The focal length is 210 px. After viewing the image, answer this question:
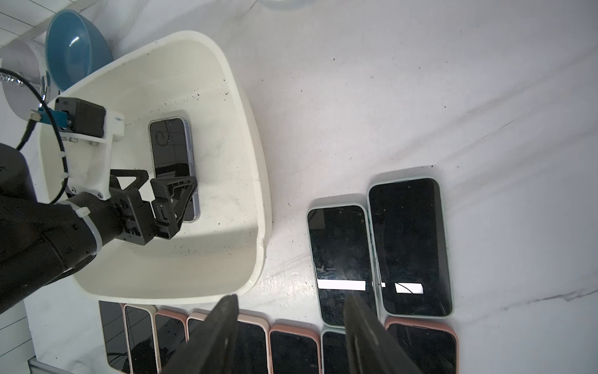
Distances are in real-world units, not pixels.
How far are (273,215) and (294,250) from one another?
0.174ft

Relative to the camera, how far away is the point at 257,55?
10.87 inches

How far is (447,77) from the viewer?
0.732 feet

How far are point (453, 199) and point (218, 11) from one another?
0.371 metres

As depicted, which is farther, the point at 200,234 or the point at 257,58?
the point at 200,234

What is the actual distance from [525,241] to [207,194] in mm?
382

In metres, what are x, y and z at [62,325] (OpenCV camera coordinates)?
(-0.554, 0.302, 0.473)

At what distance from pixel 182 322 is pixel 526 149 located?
1.655 ft

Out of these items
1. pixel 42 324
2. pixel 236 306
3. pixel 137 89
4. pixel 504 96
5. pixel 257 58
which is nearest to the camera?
pixel 236 306

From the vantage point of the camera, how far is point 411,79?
0.760 ft

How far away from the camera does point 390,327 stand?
0.845ft

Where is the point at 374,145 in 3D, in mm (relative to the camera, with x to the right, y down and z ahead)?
(87, -44, 248)

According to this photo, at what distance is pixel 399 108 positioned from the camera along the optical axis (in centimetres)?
23.7

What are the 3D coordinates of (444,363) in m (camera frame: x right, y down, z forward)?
(0.164, 0.185, 0.243)

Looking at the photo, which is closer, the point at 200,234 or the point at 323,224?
the point at 323,224

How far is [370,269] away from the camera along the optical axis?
257 mm

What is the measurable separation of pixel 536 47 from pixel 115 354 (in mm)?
770

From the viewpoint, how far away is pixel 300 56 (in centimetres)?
26.0

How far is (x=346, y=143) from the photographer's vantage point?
25.6cm

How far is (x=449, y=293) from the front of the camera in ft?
0.779

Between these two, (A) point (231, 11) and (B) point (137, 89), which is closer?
(A) point (231, 11)

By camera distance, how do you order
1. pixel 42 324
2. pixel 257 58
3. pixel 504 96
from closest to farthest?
1. pixel 504 96
2. pixel 257 58
3. pixel 42 324

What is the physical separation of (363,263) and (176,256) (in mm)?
297
